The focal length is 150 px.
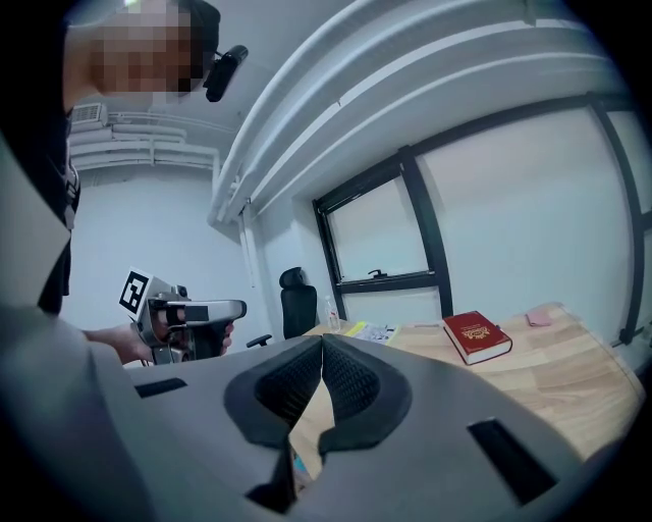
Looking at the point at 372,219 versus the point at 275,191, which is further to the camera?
the point at 275,191

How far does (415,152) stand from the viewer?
2.846 feet

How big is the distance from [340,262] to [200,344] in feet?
4.490

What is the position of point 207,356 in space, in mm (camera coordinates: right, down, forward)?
(-174, 148, 173)

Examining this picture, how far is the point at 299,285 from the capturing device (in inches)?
50.86

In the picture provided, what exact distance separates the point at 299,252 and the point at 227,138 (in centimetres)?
191.3

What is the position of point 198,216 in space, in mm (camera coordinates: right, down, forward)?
(-1532, -502, 1530)

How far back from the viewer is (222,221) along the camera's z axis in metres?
1.742

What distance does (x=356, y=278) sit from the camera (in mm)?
1403

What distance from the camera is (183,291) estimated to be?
0.200 metres

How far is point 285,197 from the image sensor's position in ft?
4.589

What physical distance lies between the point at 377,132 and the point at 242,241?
5.526 feet

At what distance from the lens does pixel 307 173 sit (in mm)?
1181

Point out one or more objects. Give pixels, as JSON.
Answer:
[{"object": "red book", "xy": [477, 335]}]

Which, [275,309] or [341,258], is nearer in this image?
[341,258]

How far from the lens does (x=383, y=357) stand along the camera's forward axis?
0.231 ft

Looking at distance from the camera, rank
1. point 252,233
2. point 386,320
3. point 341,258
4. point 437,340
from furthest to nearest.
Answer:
1. point 252,233
2. point 341,258
3. point 386,320
4. point 437,340

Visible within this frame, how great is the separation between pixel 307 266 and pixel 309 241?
0.244 m
